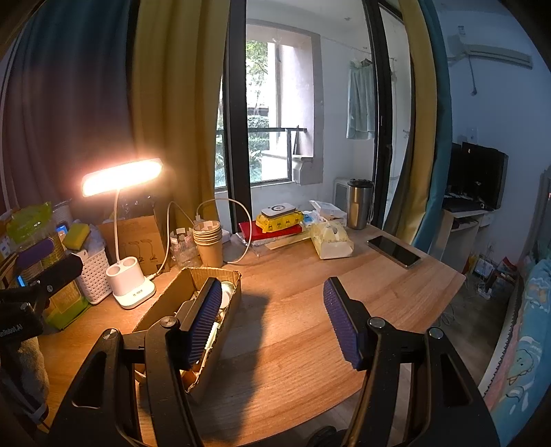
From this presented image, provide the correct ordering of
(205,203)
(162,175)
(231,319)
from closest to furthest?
(231,319), (162,175), (205,203)

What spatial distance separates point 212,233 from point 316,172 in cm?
219.8

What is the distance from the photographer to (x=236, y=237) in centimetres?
69.5

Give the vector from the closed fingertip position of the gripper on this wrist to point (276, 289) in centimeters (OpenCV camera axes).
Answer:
(0.7, 10.6, 32.6)

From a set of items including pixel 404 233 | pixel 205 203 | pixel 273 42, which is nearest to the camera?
pixel 205 203

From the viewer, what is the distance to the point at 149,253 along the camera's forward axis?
1.565ft

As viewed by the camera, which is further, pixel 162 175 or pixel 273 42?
pixel 273 42

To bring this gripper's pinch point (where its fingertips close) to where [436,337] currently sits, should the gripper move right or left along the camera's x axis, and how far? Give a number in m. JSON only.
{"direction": "right", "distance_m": 0.064}

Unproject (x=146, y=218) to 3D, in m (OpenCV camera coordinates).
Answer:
(-0.289, -0.014, 0.426)

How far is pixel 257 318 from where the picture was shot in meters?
0.377

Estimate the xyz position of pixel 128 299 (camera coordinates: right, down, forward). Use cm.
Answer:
(-32.7, 17.0, 38.3)

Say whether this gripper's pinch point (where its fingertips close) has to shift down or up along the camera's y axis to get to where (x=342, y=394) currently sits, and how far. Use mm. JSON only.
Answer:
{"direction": "down", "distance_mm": 206}

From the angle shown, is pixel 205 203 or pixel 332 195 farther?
pixel 332 195

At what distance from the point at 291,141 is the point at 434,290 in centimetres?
239.5

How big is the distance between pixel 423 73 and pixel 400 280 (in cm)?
111.1

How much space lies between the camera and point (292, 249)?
0.606m

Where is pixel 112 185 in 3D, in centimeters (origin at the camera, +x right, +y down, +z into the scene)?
(-26.3, -6.6, 27.4)

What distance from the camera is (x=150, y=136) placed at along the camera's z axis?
0.462 m

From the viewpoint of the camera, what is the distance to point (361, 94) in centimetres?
157.4

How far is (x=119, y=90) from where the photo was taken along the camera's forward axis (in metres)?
0.334

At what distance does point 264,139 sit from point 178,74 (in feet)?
6.976

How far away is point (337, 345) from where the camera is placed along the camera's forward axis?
12.02 inches

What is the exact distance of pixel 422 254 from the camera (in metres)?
0.509

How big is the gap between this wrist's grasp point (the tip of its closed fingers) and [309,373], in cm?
23.8

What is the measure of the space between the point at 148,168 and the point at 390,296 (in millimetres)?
543

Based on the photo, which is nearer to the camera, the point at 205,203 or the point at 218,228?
the point at 218,228

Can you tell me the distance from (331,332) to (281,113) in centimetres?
263.4
